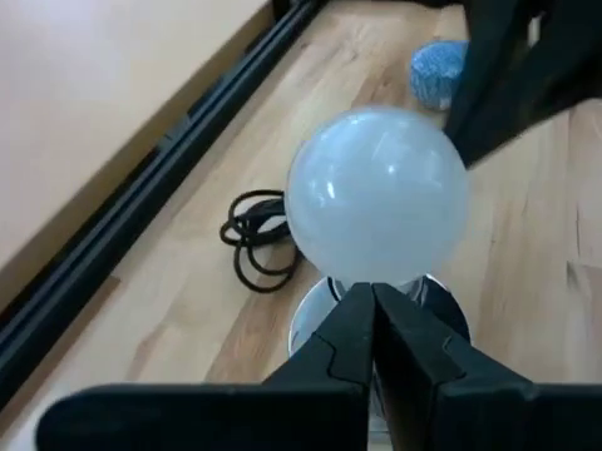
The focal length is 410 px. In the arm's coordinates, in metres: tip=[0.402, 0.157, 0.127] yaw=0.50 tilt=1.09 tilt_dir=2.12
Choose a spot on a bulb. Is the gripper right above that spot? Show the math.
Bulb: pixel (376, 183)
Going straight down, the gripper lands at: (380, 435)
Offset right in the picture: about 0.003 m
Offset up in the picture: about 0.031 m
Picture right, in the arm's axes = (cos(yaw), sin(yaw)) = (cos(0.50), sin(0.50)) = (0.878, 0.479)
Picture up, in the arm's axes = (-sin(yaw), cos(yaw)) = (-0.479, 0.878)
Move = offset right * picture right + offset up * picture up = 0.003 * (0.878, 0.479) + 0.031 * (-0.479, 0.878) = (-0.012, 0.029) m
Target = tip + move = (0.402, 0.157) + (-0.012, 0.029) = (0.390, 0.186) m
Length of the move = sqrt((-0.012)^2 + 0.029^2) = 0.031 m
Lined up (within 0.02 m)? 0.031 >= 0.02, so no
